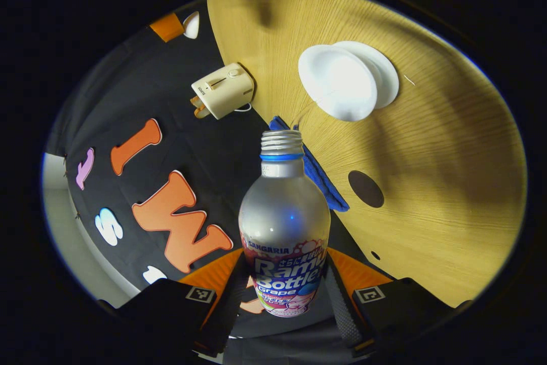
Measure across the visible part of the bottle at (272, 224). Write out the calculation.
Actual size ≈ 6.0 cm
Endpoints: (238, 224), (330, 224)
Apparent size = 330 - 238 = 92 px
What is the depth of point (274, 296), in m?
0.104
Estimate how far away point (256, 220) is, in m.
0.092
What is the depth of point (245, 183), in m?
0.531
